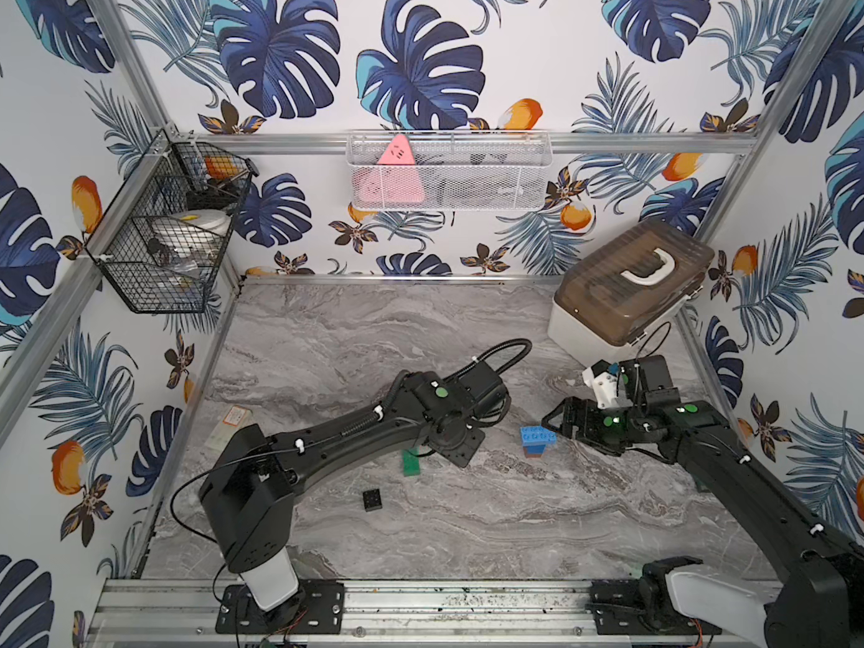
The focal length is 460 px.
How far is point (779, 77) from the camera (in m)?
0.863
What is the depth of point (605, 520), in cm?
85.5
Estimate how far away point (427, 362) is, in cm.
107.6
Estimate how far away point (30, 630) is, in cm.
62.6
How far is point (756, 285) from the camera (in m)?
0.973
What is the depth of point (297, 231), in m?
1.169
